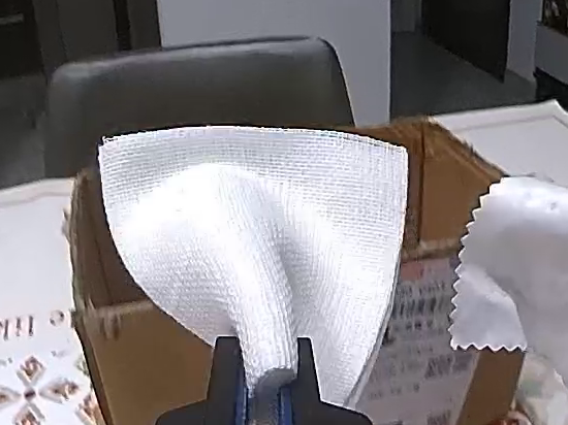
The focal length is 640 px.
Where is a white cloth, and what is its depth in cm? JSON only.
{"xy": [265, 236], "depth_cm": 13.7}
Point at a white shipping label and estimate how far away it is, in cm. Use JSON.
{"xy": [414, 390], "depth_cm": 31.5}
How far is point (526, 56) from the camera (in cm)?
266.6
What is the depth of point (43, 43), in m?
1.648
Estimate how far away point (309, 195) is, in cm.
15.1
